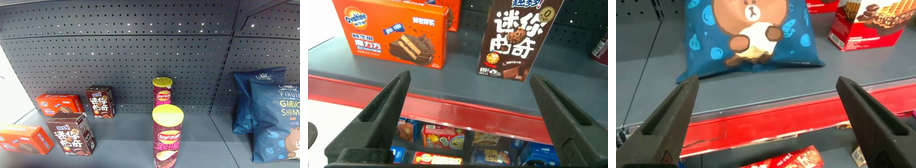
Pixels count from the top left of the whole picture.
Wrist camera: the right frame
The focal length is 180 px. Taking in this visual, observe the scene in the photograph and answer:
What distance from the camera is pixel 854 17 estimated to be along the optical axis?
0.915 feet

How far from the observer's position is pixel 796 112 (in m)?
0.228

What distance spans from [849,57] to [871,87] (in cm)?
7.6

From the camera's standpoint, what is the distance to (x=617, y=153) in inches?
2.44

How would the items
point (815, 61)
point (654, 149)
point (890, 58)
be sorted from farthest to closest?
point (890, 58)
point (815, 61)
point (654, 149)

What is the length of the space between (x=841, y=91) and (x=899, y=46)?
0.299m

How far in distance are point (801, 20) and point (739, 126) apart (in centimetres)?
15.5

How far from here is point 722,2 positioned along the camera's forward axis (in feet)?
0.676

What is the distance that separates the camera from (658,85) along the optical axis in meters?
0.238

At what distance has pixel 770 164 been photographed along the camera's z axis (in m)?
0.485

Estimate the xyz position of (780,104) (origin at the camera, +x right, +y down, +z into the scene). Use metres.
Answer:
(0.018, 0.026, 0.222)

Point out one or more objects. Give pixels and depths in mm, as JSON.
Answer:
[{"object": "red waffle box", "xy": [869, 19], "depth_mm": 284}, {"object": "blue chip bag", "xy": [752, 26], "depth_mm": 216}]

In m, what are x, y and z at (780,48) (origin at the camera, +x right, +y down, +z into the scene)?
(0.019, -0.046, 0.231)

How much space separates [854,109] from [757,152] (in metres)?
0.577

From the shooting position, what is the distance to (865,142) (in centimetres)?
9.1

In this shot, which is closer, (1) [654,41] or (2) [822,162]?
(1) [654,41]

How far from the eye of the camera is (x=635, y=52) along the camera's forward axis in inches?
11.66

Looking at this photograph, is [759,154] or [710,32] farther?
[759,154]
